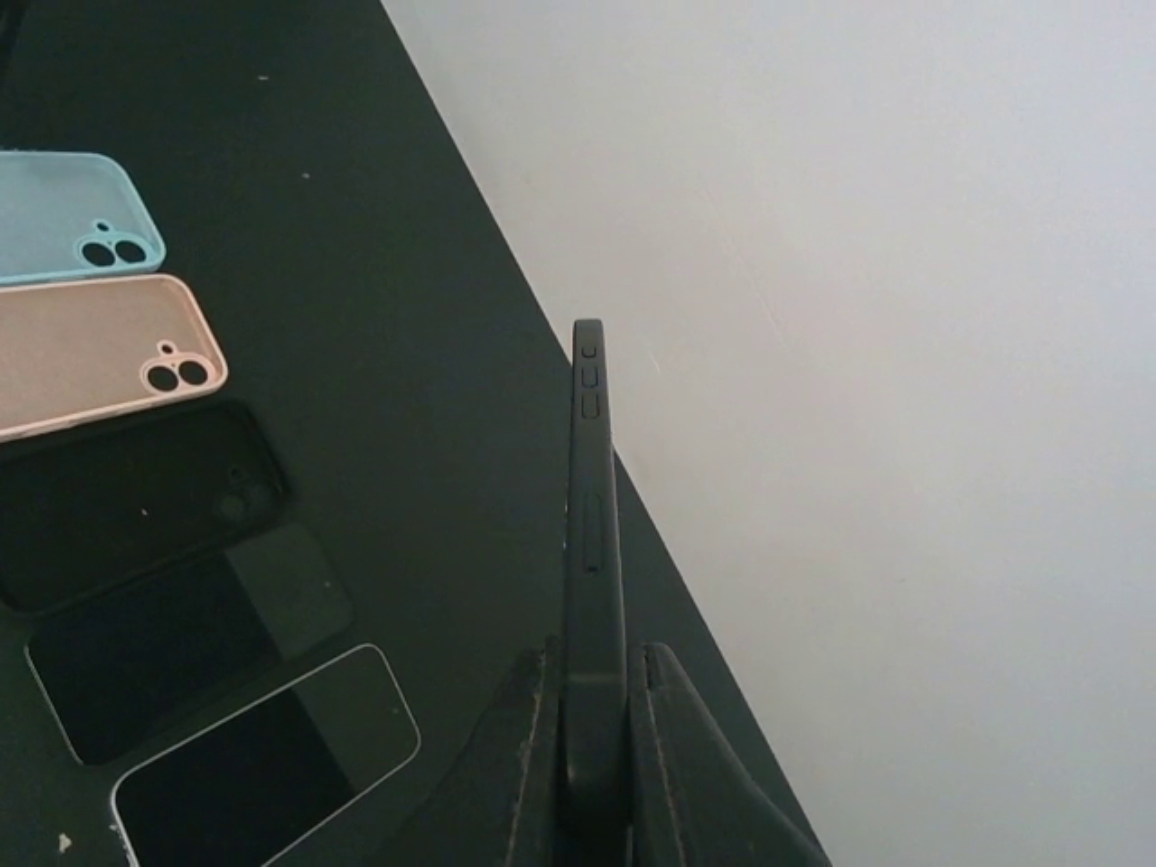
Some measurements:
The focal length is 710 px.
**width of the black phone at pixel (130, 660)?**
6.8 cm

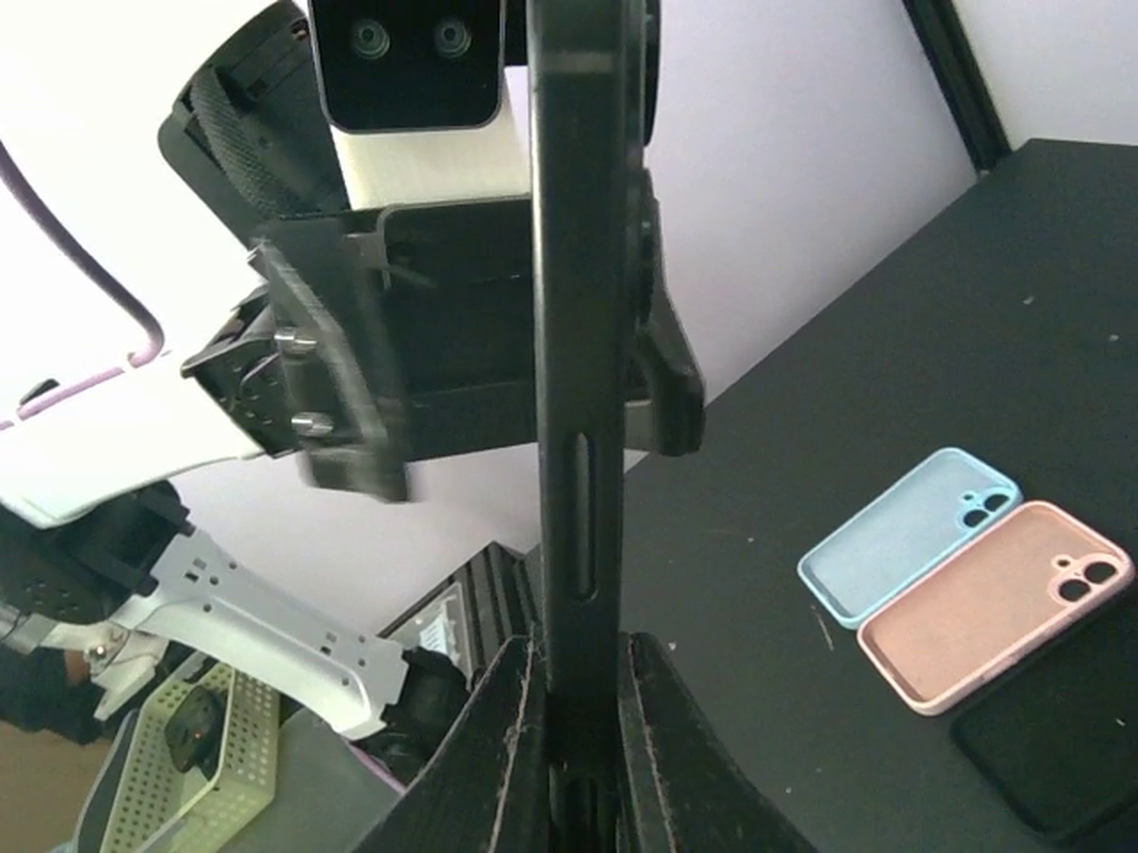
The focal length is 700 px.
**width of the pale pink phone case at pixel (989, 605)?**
7.9 cm

